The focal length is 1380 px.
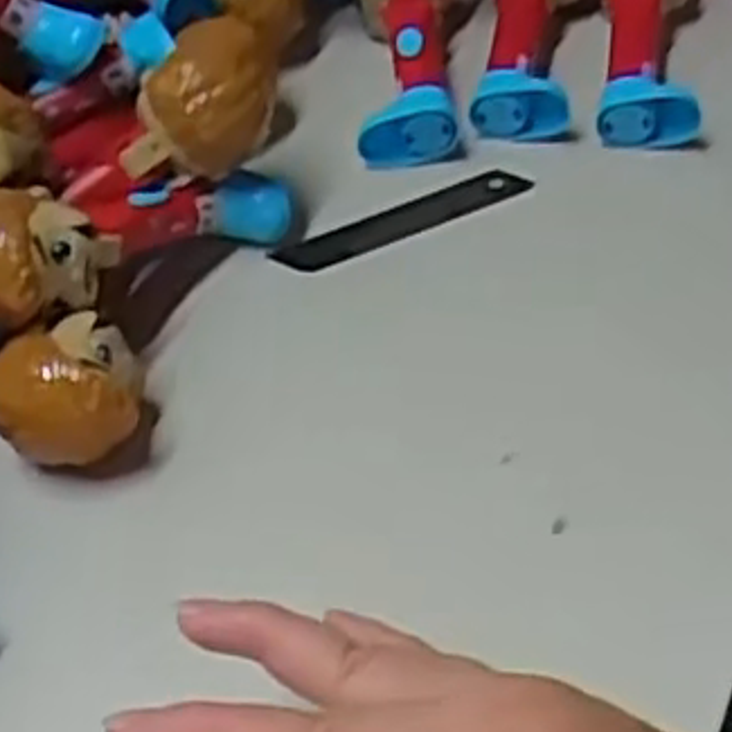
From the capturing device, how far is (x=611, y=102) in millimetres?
526

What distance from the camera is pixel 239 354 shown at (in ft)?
1.69

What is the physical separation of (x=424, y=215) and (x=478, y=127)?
5.1 centimetres

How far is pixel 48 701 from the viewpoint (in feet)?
1.28

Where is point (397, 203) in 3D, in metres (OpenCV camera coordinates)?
(0.012, -0.061, 0.525)

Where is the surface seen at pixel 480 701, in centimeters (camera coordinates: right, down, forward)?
(2.5, 7.3, 29.7)

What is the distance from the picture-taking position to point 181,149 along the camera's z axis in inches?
18.75

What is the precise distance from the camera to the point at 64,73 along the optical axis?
1.661 feet

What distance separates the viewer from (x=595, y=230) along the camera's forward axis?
0.54 metres

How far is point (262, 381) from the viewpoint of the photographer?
0.52 meters

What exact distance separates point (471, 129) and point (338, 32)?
9.4 cm

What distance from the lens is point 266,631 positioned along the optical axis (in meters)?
0.33

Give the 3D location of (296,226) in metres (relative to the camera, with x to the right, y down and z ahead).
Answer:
(-0.026, -0.052, 0.519)

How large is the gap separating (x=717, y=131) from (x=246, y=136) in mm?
189

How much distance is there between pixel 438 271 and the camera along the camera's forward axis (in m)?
0.52
